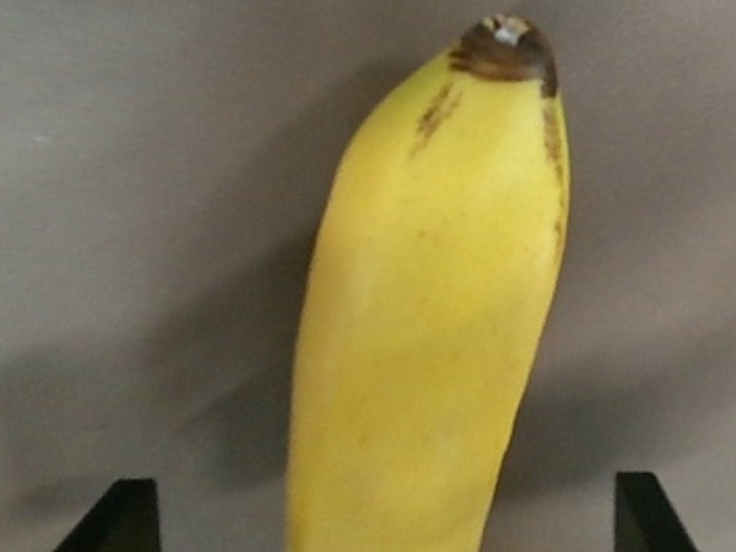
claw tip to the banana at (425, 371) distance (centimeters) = 6
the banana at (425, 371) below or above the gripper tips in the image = above
